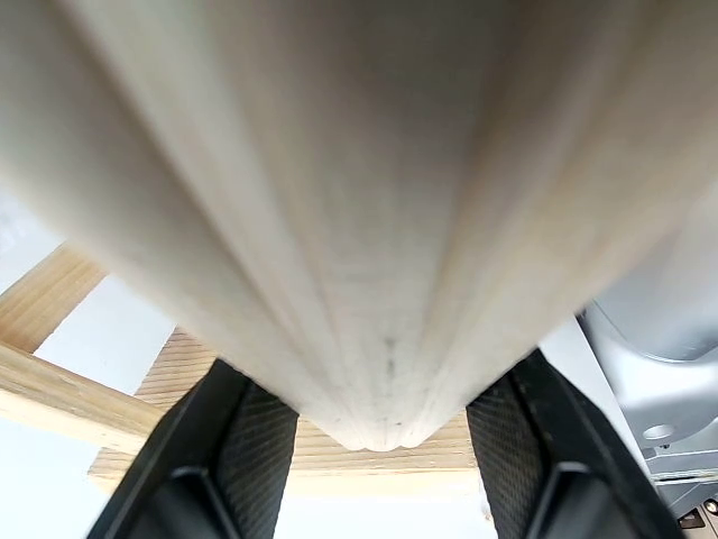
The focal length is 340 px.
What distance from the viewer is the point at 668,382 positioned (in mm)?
216

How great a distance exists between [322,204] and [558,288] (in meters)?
0.043

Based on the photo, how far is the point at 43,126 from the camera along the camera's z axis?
52 mm

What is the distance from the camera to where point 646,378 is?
220 millimetres

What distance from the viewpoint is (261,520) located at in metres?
0.068

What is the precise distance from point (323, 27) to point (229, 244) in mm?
33

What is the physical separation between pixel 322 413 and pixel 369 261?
0.137 ft

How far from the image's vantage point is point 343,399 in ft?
0.227

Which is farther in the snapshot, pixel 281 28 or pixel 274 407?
pixel 274 407

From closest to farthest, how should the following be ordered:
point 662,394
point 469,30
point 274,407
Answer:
point 469,30 → point 274,407 → point 662,394

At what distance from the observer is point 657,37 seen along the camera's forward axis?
0.162 feet

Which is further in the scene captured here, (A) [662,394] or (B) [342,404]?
(A) [662,394]

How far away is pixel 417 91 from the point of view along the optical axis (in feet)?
0.151

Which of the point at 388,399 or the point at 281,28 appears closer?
the point at 281,28

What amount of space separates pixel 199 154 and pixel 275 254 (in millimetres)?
18

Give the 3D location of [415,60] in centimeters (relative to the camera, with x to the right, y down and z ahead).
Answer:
(0.6, -3.1, 4.5)

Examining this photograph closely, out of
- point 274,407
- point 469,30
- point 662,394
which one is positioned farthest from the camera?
point 662,394

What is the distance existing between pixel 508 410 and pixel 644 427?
246 millimetres

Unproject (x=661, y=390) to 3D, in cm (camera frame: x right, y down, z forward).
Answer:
(18.8, 6.4, 21.9)

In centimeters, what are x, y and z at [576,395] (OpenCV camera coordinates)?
(3.6, 1.8, 6.0)

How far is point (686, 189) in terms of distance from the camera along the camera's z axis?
55 millimetres

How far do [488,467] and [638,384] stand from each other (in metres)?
0.210

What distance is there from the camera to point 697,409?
22.1 cm
